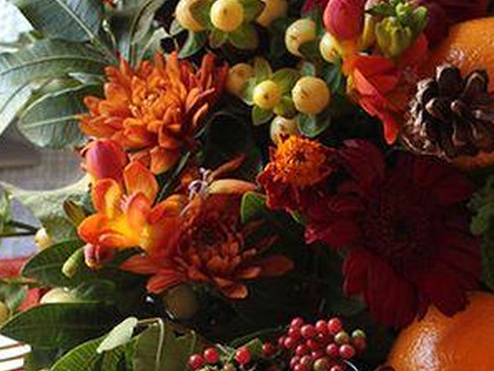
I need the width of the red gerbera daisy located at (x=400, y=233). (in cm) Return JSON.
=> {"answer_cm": 7.8}
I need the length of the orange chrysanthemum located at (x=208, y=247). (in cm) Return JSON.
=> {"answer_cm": 6.5}
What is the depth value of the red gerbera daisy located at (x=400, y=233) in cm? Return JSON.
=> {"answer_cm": 84.3}
